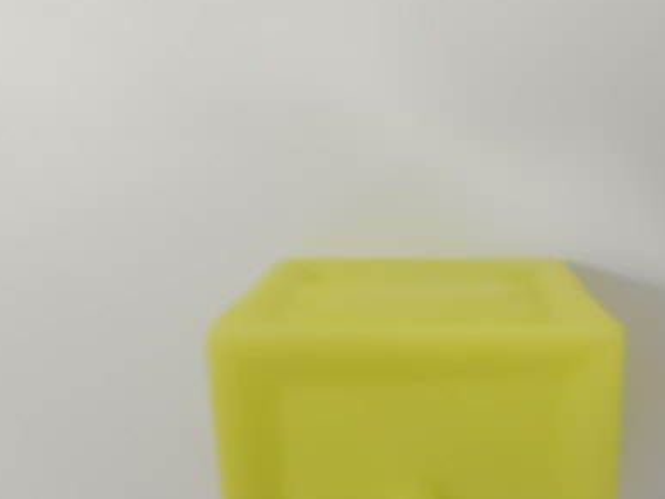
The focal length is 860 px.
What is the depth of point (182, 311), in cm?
16.4
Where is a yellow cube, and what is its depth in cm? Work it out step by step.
Pixel: (417, 414)
Edges: (221, 474), (614, 474)
Size in the image = 614 − 221 = 393 px
True size ≈ 5.5 cm
Depth = focal length × true size / size in the image = 860 × 5.5 / 393 = 12.0 cm
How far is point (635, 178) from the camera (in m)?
0.16
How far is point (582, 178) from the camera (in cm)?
15.7
